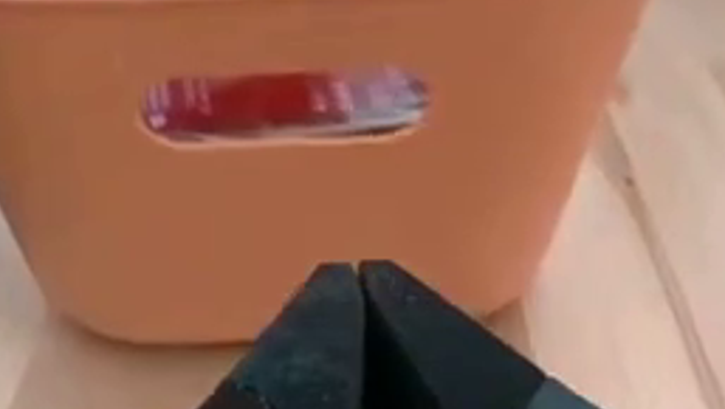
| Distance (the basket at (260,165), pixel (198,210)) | 2.0 cm. |
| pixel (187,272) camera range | 22.6 cm. |
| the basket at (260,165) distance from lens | 20.1 cm. |
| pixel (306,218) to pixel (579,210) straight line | 12.4 cm. |
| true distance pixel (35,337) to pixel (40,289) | 1.5 cm. |
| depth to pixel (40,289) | 25.2 cm. |
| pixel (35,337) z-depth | 25.7 cm. |
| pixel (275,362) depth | 7.8 cm. |
